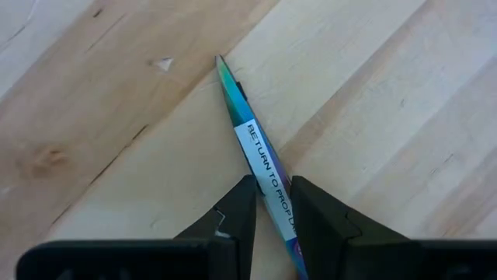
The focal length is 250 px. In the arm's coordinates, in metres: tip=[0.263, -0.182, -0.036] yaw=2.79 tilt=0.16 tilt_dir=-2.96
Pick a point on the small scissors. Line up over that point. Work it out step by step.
Small scissors: pixel (247, 132)
Where the gripper would land: (273, 186)
Error right in the image ≈ -0.013 m
Error up in the image ≈ 0.026 m
Image right, in the arm's axes = (cos(yaw), sin(yaw)) = (cos(2.79), sin(2.79)) = (-0.939, 0.344)
Image up, in the arm's axes = (-sin(yaw), cos(yaw)) = (-0.344, -0.939)
Move = error right × image right + error up × image up = -0.013 × (-0.939, 0.344) + 0.026 × (-0.344, -0.939) = (0.003, -0.029) m
Goal = tip + move = (0.263, -0.182) + (0.003, -0.029) = (0.266, -0.211) m
Distance to move = √(0.003² + (-0.029)²) = 0.029 m
Already lined up (within 0.02 m)? 0.029 ≥ 0.02, so no
